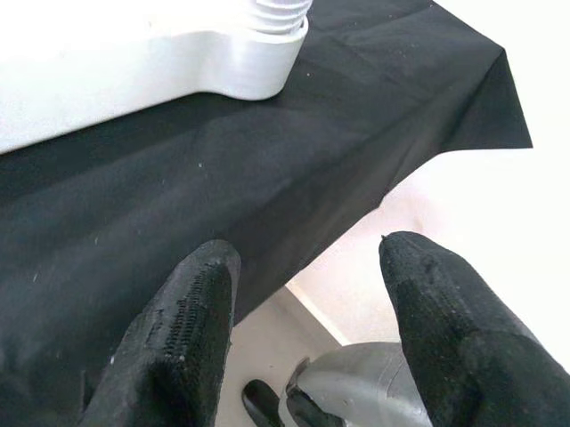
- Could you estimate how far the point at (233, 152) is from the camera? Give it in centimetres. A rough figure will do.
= 20
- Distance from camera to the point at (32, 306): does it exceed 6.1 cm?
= yes
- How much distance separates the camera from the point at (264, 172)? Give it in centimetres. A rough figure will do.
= 20
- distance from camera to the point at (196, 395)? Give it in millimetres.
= 64
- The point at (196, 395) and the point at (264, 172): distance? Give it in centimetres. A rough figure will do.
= 15
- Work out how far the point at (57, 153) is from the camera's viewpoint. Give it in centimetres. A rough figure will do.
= 17
